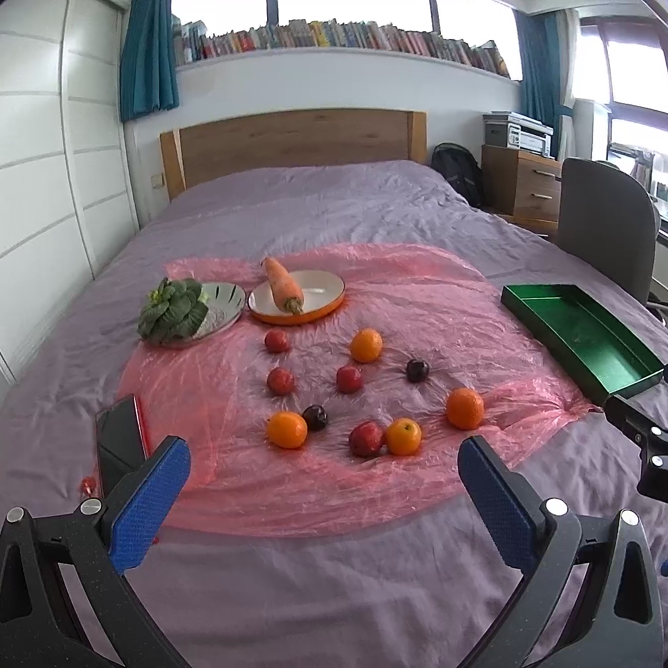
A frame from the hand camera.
Q: What's the distance from my viewpoint to the pink plastic sheet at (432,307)?
A. 194.0cm
B. 48.1cm
C. 121.9cm
D. 76.6cm
A: B.
Q: Jaw opening for the red apple at (367,437)?
A. 3.4cm
B. 1.9cm
C. 5.9cm
A: A.
Q: I need to know which of the red apple at (367,437) and the carrot is farther from the camera.
A. the carrot
B. the red apple
A: A.
